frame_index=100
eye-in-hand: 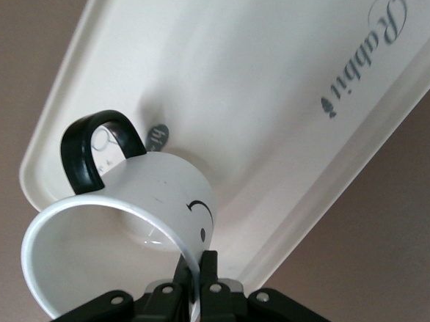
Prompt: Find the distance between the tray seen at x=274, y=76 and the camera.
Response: Approximately 0.202 m.

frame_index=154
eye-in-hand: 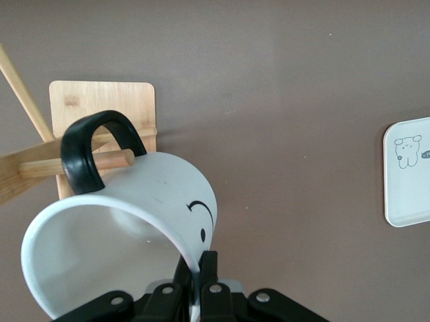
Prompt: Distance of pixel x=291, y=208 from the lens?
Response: 0.546 m.

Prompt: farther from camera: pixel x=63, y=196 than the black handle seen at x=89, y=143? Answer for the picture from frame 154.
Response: Yes.

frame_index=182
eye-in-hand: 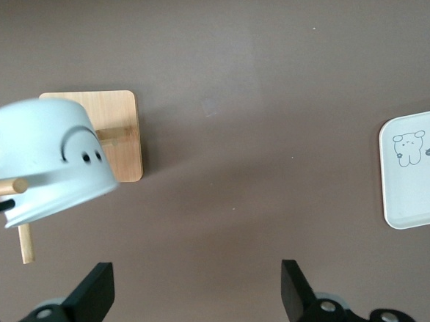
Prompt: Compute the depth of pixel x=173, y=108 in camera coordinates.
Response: Its depth is about 0.492 m.

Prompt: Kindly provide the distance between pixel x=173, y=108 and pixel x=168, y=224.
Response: Just about 0.218 m.

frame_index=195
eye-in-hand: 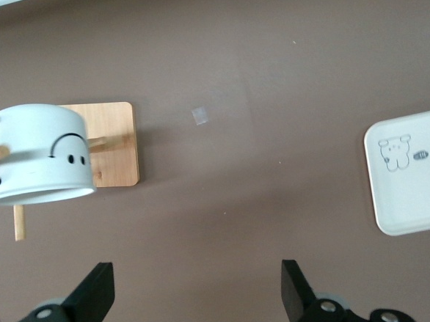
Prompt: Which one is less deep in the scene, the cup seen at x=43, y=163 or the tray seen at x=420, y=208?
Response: It's the cup.

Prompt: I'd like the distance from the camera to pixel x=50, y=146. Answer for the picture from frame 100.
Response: Depth: 0.229 m.

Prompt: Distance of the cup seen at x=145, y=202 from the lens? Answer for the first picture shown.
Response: The cup seen at x=145, y=202 sits about 0.130 m away.

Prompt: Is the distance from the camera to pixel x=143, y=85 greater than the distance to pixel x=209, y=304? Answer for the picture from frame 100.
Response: Yes.

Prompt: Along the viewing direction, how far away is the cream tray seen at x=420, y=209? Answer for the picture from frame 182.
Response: It's roughly 0.541 m from the lens.

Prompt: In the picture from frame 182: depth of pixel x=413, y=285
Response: Depth: 0.581 m.

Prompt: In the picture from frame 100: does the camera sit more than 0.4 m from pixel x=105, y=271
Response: No.

